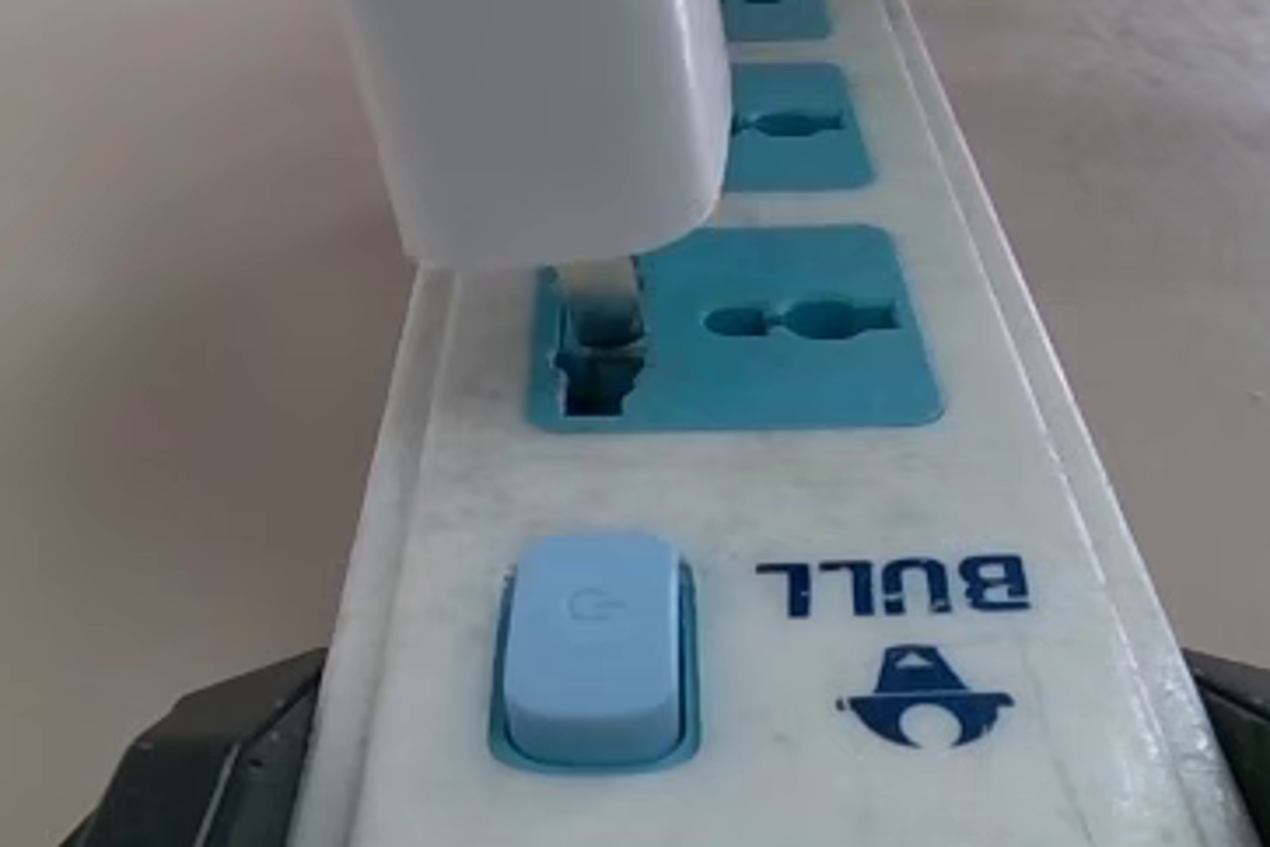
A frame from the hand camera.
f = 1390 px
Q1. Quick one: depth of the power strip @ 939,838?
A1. 7.9 cm.

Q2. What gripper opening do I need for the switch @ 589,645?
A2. 1.1 cm.

